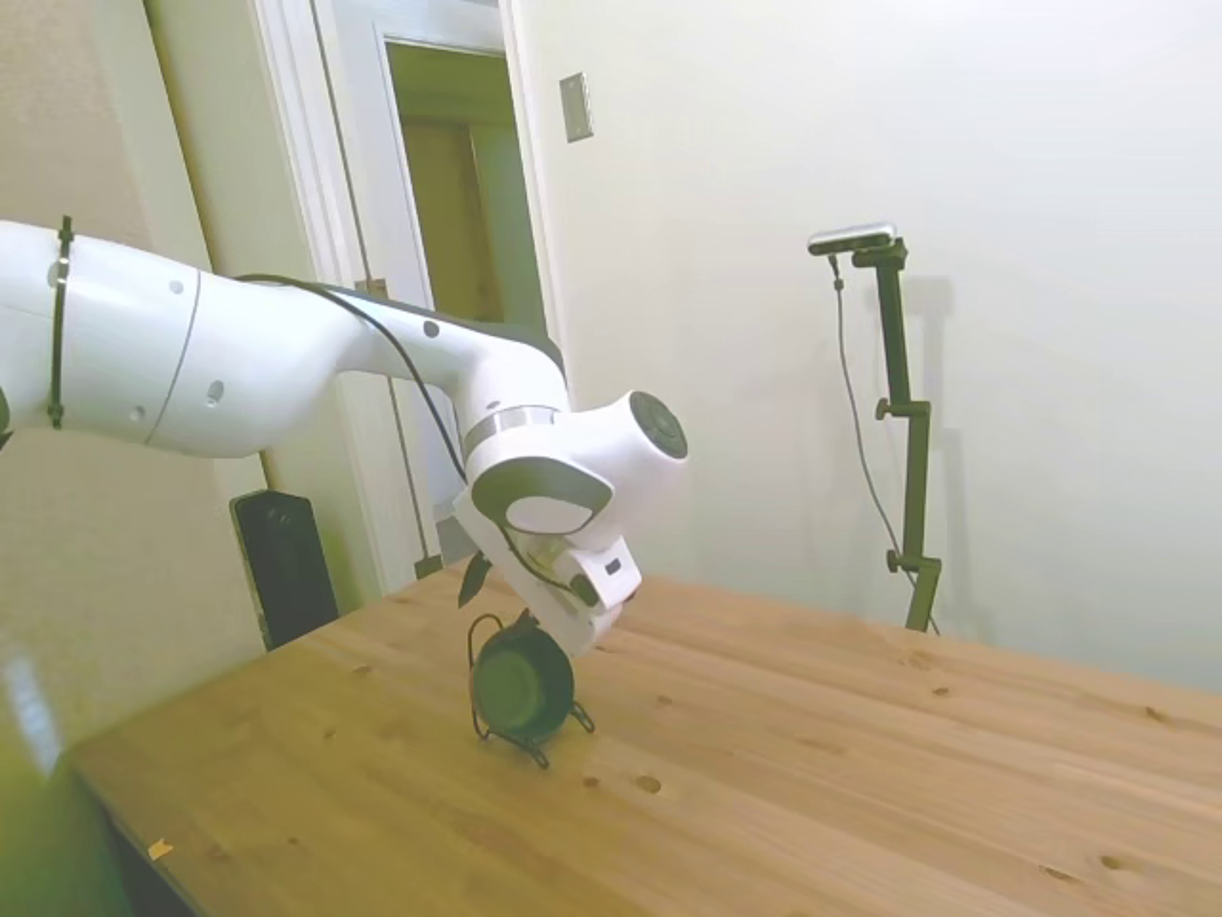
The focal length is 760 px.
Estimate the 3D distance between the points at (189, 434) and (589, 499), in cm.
27.5
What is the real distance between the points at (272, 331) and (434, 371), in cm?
18.0
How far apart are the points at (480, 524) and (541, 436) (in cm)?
21.2
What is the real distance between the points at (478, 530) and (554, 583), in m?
0.097
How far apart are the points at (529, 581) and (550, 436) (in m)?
0.214
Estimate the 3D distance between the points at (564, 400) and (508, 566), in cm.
20.8
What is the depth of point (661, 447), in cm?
59.1
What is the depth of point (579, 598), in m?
0.681
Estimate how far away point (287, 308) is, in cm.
46.4
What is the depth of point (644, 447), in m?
0.587
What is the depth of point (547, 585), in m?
0.721
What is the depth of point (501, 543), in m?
0.738
